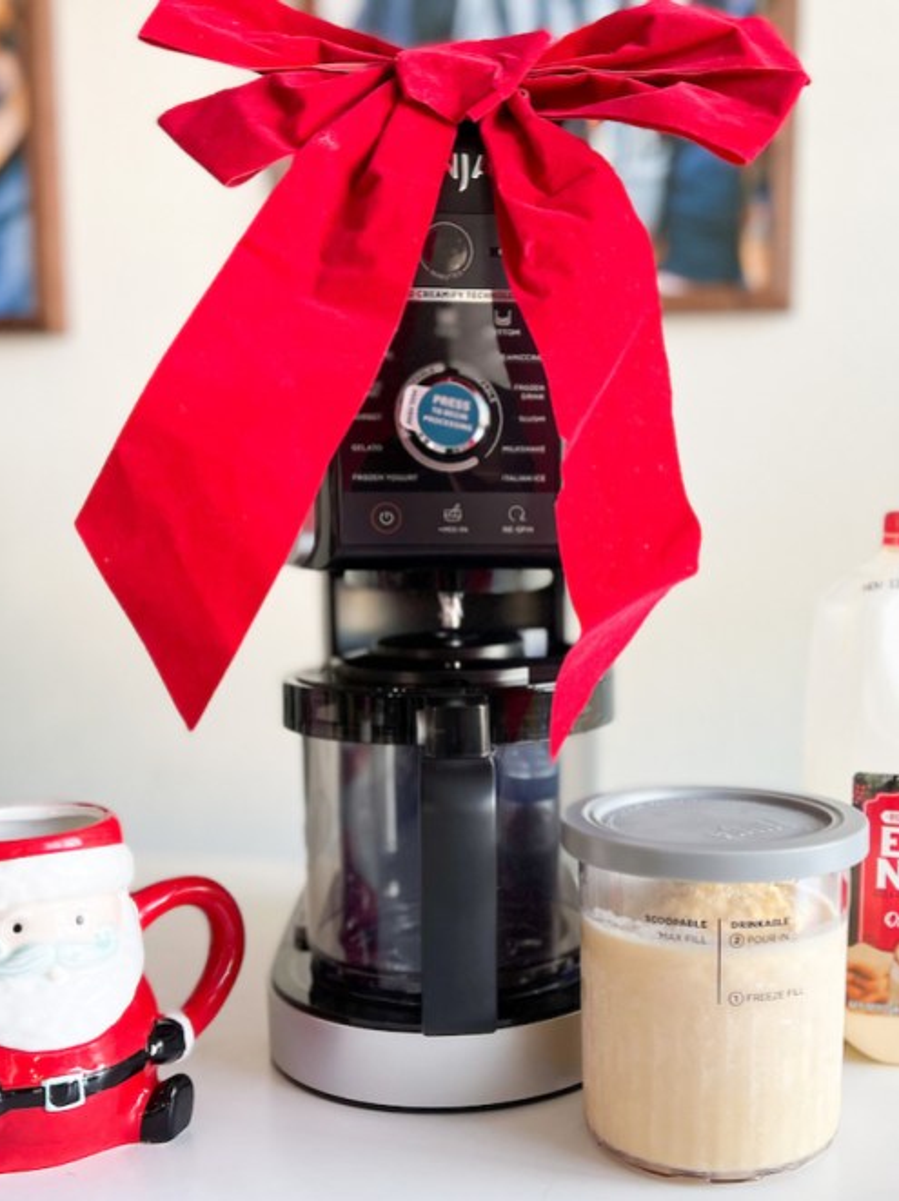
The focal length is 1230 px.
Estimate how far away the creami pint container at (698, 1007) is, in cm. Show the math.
Edges: (715, 785), (715, 1180)
True size: about 15.9 cm
Apparent size = 1180 - 785 = 395 px
Depth = focal length * true size / apparent size = 1230 * 15.9 / 395 = 49.5 cm
